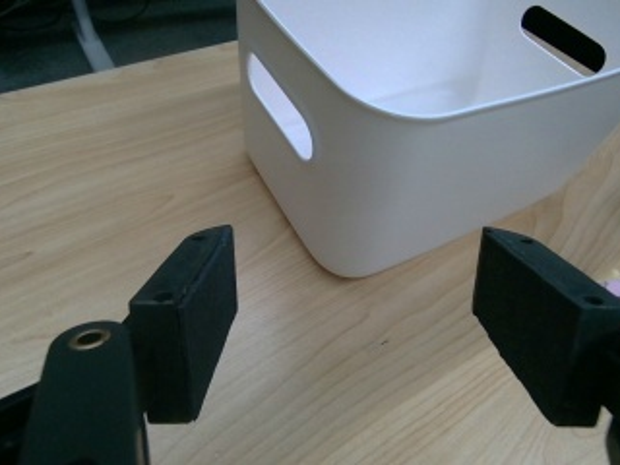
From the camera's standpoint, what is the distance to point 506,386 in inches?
10.26

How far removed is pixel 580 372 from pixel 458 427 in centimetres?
20.0

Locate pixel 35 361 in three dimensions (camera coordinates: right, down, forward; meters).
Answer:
(-0.154, 0.072, 0.236)

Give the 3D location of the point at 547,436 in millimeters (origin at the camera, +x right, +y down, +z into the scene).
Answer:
(141, 121, 245)

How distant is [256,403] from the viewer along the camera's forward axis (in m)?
0.24

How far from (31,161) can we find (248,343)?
0.731 ft

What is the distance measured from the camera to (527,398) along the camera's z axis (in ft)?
0.84

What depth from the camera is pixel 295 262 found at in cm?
29.7

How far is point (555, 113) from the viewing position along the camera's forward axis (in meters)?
0.22

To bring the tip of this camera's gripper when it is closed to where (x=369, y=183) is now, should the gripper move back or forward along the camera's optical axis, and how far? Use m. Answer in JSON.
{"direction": "forward", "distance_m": 0.093}

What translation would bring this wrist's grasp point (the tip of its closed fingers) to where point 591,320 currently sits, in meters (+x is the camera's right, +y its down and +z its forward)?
(0.034, 0.007, -0.047)

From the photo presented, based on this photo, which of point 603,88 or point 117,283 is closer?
point 603,88

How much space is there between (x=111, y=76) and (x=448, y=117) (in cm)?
34.4

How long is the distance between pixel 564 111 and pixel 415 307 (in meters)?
0.15

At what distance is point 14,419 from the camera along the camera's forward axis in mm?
61

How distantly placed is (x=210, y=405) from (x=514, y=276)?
199 mm

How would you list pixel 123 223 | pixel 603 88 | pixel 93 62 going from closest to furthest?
pixel 603 88
pixel 123 223
pixel 93 62

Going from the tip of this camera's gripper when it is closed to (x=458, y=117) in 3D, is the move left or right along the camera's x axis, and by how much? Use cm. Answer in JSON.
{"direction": "right", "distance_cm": 5.2}

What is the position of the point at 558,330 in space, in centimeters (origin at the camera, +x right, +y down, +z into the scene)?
(4.3, 1.7, 7.2)

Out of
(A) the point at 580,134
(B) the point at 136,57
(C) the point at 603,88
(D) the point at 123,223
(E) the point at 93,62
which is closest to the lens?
(C) the point at 603,88

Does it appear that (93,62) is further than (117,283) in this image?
Yes

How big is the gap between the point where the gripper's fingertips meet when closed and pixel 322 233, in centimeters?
14.7

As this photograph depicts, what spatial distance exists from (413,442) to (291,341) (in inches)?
3.55

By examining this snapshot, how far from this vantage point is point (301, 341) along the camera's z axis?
0.26 m

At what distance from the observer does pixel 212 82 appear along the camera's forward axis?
409mm

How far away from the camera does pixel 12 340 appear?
242 millimetres

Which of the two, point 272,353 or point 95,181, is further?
point 95,181
